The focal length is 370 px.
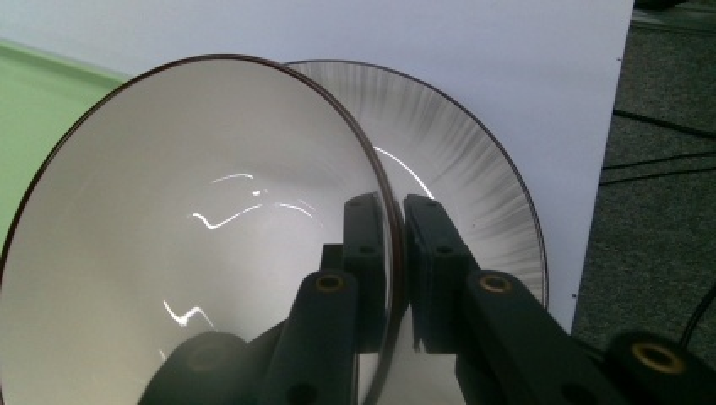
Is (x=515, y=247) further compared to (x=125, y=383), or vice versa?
(x=515, y=247)

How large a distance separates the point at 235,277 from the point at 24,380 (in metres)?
0.064

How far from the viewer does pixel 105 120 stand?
0.113 metres

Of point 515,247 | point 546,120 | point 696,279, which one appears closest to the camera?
point 515,247

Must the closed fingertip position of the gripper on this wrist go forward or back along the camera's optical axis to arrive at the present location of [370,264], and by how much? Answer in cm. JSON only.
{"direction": "back", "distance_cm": 3.7}

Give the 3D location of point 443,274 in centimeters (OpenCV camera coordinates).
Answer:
(1.7, 1.5, 7.4)

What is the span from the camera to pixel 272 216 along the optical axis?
143mm

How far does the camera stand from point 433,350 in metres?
0.077

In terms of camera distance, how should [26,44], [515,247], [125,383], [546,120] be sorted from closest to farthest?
[125,383], [515,247], [546,120], [26,44]

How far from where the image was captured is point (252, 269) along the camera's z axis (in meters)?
0.140

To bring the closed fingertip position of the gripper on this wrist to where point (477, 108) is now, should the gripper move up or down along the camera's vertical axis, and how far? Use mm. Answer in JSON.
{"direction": "up", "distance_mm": 54}

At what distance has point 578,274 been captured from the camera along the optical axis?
0.499 ft

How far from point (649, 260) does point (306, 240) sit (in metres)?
0.966

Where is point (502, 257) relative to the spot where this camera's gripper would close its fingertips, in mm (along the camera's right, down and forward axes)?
(47, 15, 29)

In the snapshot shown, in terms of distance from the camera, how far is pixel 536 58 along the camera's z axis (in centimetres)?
19.0

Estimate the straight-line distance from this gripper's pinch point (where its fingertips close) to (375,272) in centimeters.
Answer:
3.8

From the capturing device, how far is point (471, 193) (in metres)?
0.153

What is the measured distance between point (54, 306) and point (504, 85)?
0.208 meters

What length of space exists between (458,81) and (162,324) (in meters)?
0.174

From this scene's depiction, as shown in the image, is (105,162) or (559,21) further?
(559,21)

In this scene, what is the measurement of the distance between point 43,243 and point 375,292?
11.2 centimetres

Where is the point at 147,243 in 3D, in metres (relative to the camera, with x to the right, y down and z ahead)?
(-0.081, 0.016, 0.141)

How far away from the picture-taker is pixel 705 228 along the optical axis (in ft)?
2.709

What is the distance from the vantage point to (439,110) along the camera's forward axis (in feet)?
0.520

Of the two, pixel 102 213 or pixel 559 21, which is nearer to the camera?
pixel 102 213

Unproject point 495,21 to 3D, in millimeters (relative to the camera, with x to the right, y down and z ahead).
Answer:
(76, -100, 202)
